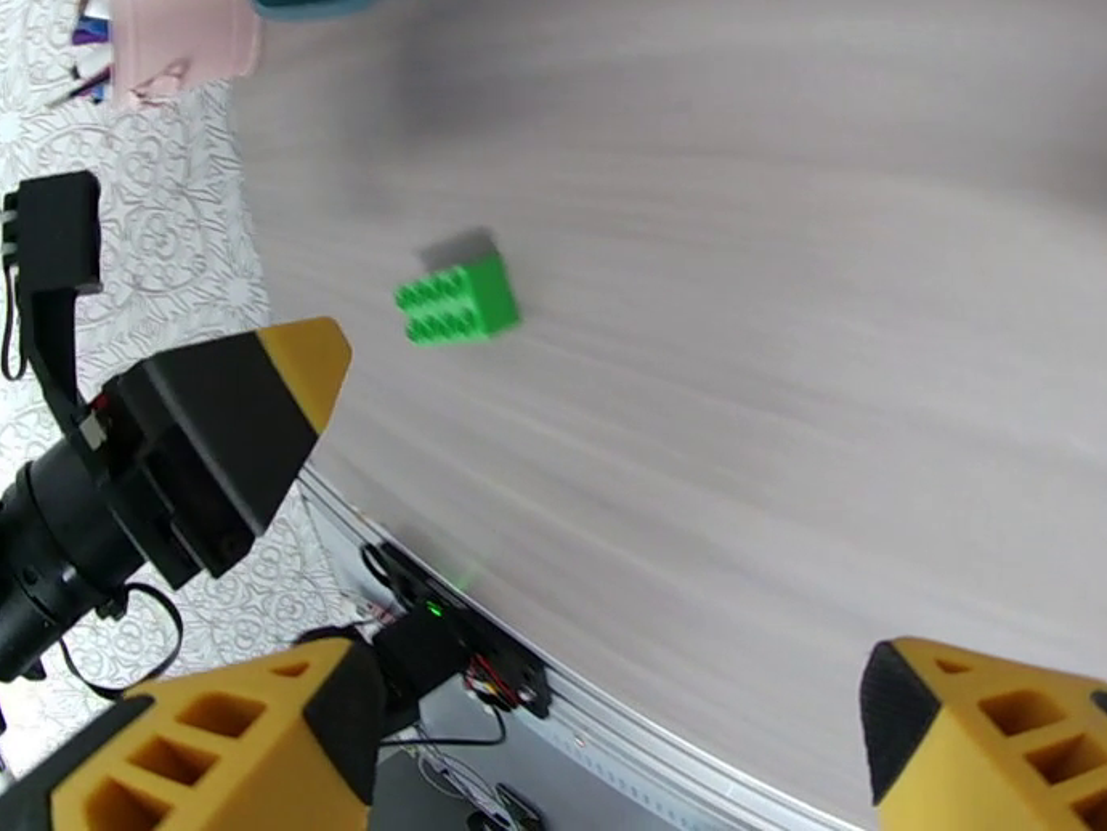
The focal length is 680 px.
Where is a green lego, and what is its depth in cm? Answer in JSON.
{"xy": [466, 304], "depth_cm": 26.9}
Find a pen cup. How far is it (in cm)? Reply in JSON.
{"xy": [185, 29], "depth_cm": 32.5}
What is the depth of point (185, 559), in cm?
16.0
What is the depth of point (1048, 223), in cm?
13.4
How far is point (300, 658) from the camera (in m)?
0.079
